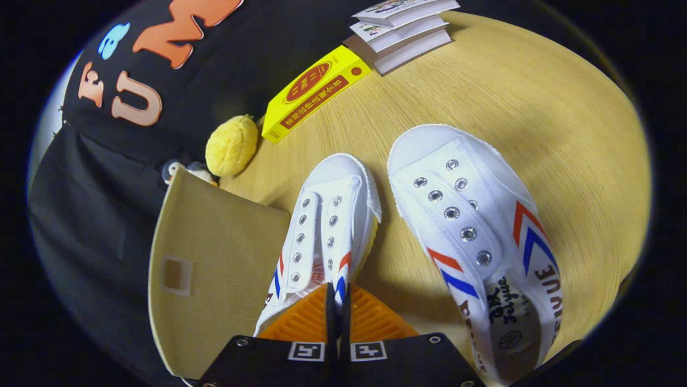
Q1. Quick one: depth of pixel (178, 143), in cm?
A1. 78.6 centimetres

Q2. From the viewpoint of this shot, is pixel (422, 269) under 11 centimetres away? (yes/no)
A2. no

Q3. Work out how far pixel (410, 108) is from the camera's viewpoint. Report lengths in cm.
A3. 24.5 centimetres

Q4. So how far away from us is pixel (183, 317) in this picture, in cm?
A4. 11.5 centimetres

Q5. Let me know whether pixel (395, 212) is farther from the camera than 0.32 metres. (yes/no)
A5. no

